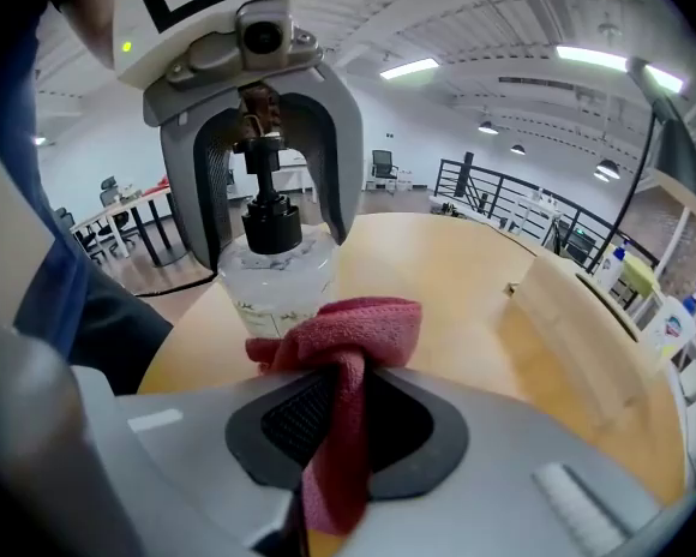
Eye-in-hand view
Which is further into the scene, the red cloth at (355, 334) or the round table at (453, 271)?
the round table
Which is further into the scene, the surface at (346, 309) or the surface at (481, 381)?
the surface at (481, 381)
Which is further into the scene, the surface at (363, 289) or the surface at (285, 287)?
the surface at (363, 289)
